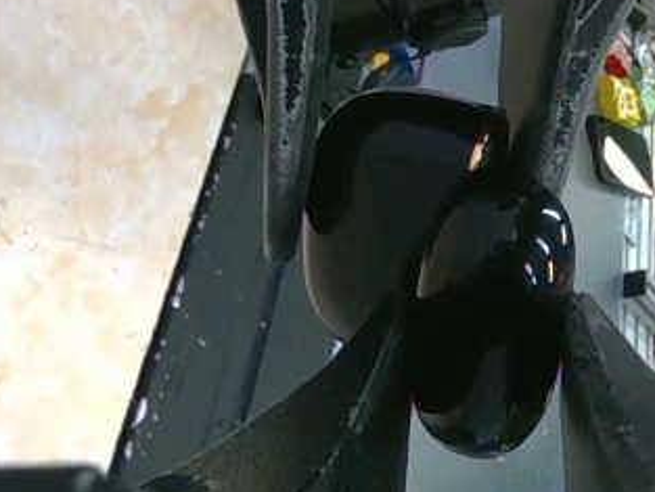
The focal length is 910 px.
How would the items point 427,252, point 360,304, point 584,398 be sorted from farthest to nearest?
point 360,304
point 427,252
point 584,398

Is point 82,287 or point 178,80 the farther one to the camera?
point 178,80

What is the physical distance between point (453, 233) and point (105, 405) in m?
0.34

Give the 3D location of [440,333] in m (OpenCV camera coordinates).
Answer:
(0.017, 0.013, 0.131)

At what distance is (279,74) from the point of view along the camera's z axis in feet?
0.45

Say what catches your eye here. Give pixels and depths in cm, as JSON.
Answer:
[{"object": "glossy black hinged case", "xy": [486, 327], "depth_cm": 12.8}]

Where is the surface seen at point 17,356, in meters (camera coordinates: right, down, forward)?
(-0.128, 0.046, 0.414)

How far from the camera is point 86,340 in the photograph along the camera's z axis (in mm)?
441

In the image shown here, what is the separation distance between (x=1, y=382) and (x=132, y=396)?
2.61 inches

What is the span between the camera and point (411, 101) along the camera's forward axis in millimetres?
146

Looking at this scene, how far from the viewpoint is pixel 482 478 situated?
0.65m

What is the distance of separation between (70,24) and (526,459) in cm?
45.7

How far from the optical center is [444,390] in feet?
0.44

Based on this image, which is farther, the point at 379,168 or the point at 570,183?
the point at 570,183

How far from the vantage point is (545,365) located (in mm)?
133

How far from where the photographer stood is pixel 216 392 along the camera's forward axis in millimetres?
488

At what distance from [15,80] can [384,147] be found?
0.33m

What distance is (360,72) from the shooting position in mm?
620
